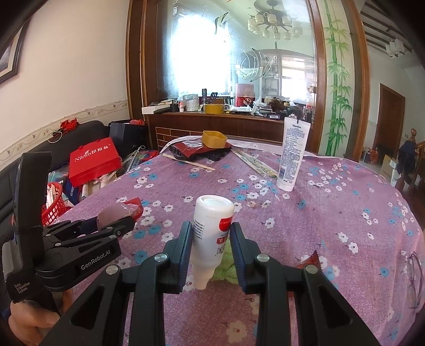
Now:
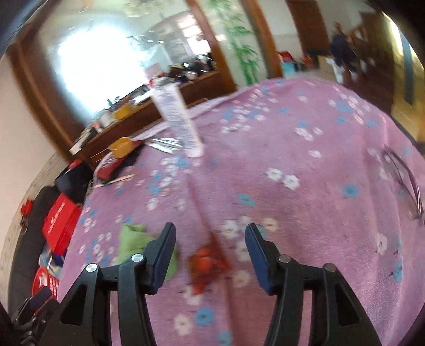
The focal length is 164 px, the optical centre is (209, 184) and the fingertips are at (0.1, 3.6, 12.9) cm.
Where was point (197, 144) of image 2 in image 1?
[292, 181]
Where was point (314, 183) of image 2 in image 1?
[366, 256]
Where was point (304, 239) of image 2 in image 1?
[352, 290]
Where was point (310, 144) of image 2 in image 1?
[369, 228]
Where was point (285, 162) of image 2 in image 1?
[351, 232]
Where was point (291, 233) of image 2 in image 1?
[346, 282]
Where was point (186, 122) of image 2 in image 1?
[298, 159]
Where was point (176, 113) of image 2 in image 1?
[294, 147]
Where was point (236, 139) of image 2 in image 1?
[318, 195]
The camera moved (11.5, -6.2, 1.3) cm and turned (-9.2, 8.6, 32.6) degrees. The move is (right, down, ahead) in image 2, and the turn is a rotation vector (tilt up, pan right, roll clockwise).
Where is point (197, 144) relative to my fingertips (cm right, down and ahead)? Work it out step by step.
In image 1: (292, 181)
Lens distortion: too large to triangulate
Depth by eye ≈ 32.9 cm
Right of the camera = (x - centre x) × depth / focal length = (197 - 209) × 32.9 / 164 = -2.4 cm
Down from the camera = (y - centre y) × depth / focal length = (144 - 184) × 32.9 / 164 = -8.0 cm
Offset = (right, down, depth) - fingertips = (-2.4, -8.0, 32.9) - (0.1, 3.6, 12.9) = (-2.5, -11.6, 20.0) cm
Would closing now pinch that exact spot? no
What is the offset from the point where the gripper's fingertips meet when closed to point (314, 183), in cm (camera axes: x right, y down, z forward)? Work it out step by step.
In image 1: (366, 256)
Lens distortion: too large to triangulate
Depth by eye ≈ 19.4 cm
Right of the camera ≈ 14.7 cm
Down from the camera ≈ 0.0 cm
Offset = (right, down, depth) - fingertips = (14.7, 0.0, 19.4) - (0.1, 3.6, 12.9) = (14.6, -3.6, 6.5) cm
Would closing now pinch that exact spot? no
